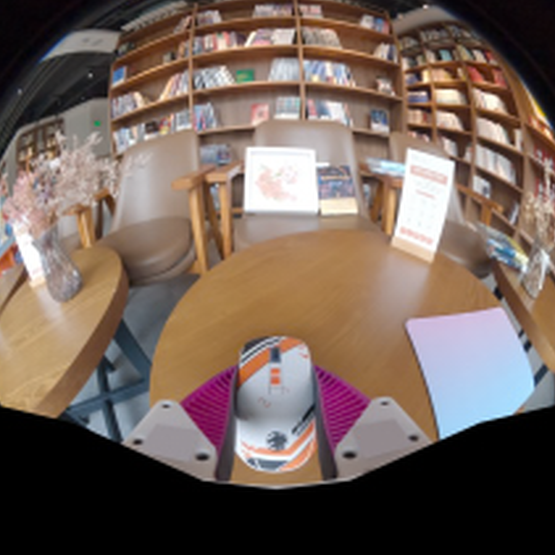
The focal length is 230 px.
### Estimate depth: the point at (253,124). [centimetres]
158.9 cm

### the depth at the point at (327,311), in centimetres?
30.0 cm

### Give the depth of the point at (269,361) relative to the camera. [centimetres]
14.2 cm

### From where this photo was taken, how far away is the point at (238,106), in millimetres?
1531 mm

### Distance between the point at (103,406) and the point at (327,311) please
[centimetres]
76.6 cm

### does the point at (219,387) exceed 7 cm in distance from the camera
yes

